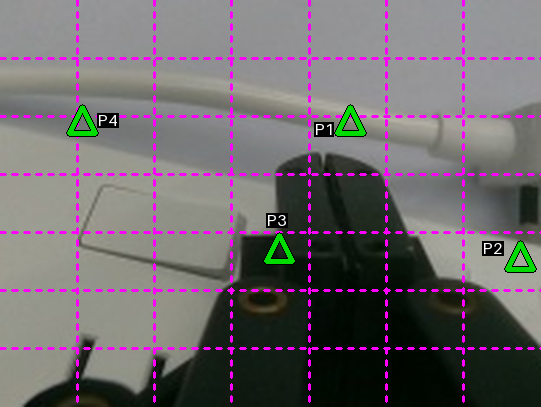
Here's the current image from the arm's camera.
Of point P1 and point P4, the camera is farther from point P4.
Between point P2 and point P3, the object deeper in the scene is point P2.
